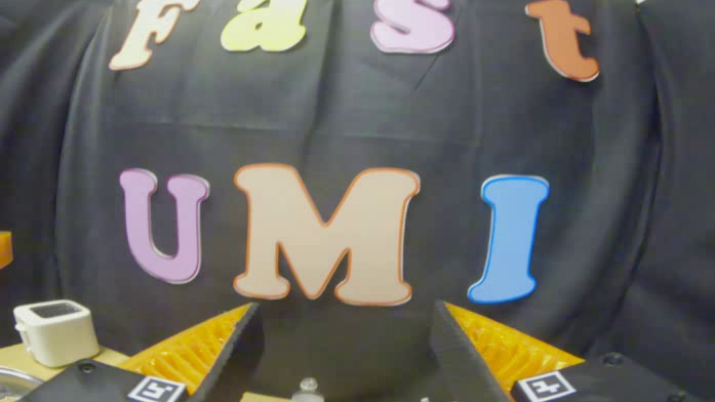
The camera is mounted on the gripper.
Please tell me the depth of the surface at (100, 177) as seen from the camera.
65.2 cm
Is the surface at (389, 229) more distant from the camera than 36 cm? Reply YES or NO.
YES
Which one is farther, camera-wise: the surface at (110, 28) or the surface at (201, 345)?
the surface at (110, 28)
